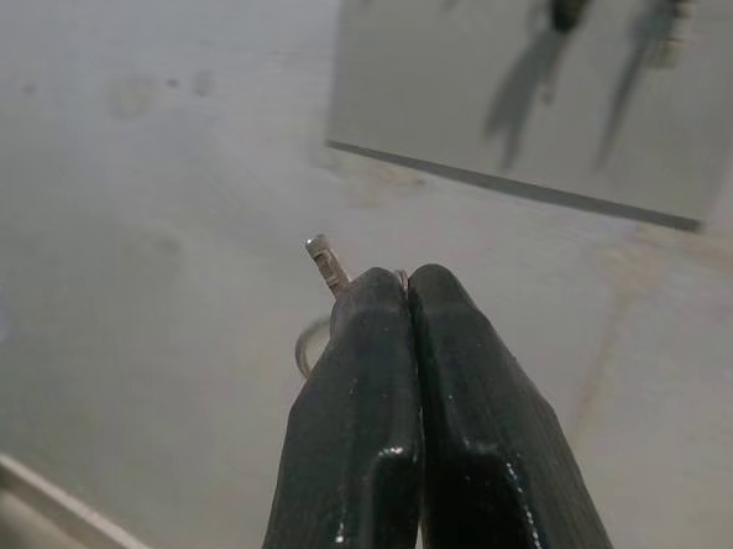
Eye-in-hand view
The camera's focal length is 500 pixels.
The estimated depth of the spot at pixel [338, 289] from the camera is 108 millimetres.
The estimated depth of the spot at pixel [491, 348] from the camera is 69 millimetres.
The estimated depth of the spot at pixel [427, 8] from the camera is 352 millimetres.
The estimated depth of the spot at pixel [539, 166] from the camera is 356 millimetres.
The estimated depth of the spot at pixel [375, 141] from the camera is 406 millimetres.
The estimated depth of the spot at pixel [22, 490] from the camera is 934 millimetres.
The spot at pixel [575, 204] lies at roughly 356 millimetres from the camera.
The spot at pixel [575, 204] lies at a distance from the spot at pixel [375, 141] of about 160 millimetres.
